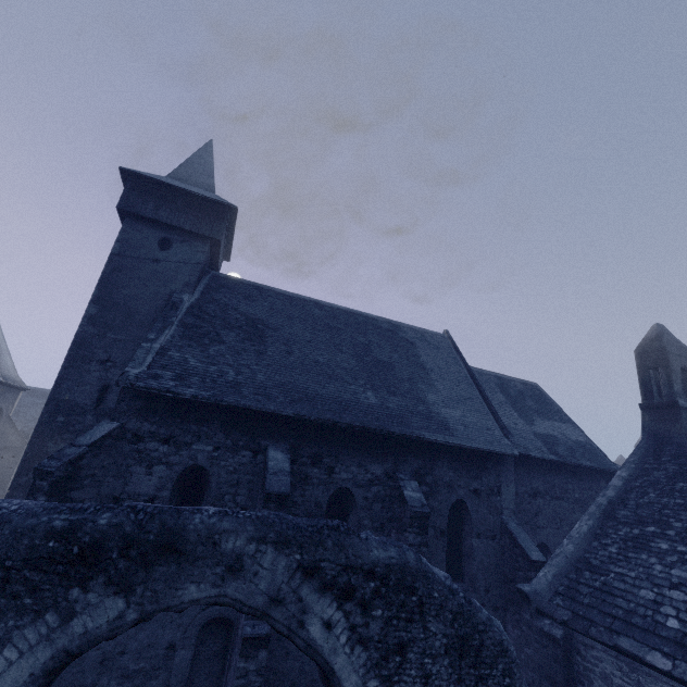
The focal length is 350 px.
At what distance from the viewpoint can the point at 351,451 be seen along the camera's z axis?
11.1 metres

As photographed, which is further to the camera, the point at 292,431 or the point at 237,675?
the point at 292,431

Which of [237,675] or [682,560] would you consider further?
[682,560]

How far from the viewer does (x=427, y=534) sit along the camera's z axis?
10.2m

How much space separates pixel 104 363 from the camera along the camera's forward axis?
11540 mm

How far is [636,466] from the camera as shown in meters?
12.4

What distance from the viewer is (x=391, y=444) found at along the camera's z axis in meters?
11.7

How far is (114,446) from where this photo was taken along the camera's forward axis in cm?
882

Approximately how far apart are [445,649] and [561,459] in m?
10.6

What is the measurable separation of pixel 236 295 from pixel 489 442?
11626 millimetres

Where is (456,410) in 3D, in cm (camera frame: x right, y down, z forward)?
(448, 269, 1390)

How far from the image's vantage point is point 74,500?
7964mm

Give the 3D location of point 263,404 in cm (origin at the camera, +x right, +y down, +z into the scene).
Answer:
(-233, 180, 1011)

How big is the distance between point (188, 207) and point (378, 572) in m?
14.2

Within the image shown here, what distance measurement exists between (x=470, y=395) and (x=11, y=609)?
573 inches

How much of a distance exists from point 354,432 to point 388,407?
180 cm

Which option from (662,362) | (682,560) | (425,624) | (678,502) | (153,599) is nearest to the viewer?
(153,599)

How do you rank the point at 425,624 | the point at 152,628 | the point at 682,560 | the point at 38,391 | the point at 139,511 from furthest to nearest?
1. the point at 38,391
2. the point at 682,560
3. the point at 152,628
4. the point at 425,624
5. the point at 139,511

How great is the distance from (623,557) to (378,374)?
29.6 ft

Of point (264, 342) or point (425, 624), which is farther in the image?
point (264, 342)

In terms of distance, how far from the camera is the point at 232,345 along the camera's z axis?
39.6ft

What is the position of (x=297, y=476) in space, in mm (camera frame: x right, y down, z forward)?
(-1381, 3976, 10341)

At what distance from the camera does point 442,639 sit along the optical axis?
237 inches
